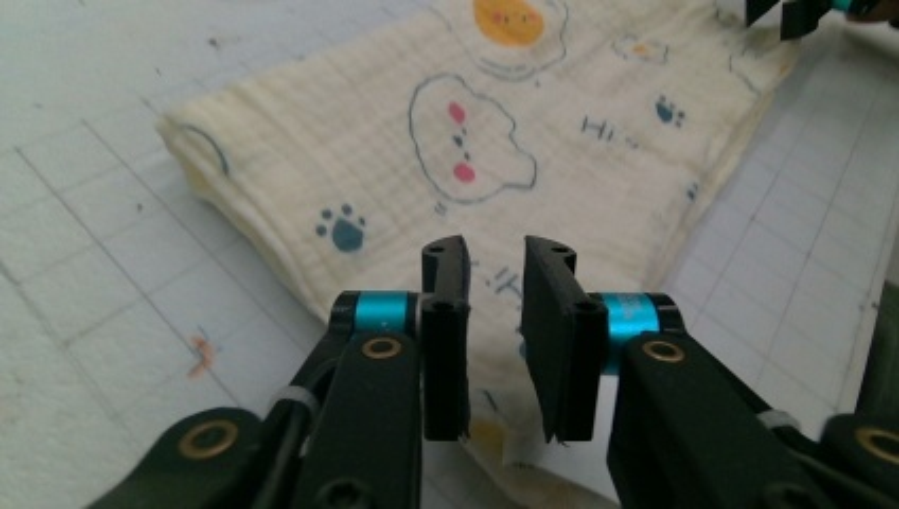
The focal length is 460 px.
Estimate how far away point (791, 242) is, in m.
0.179
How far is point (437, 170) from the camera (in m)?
0.160
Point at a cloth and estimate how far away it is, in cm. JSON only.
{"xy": [514, 119], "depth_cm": 18.5}
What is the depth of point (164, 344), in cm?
11.5
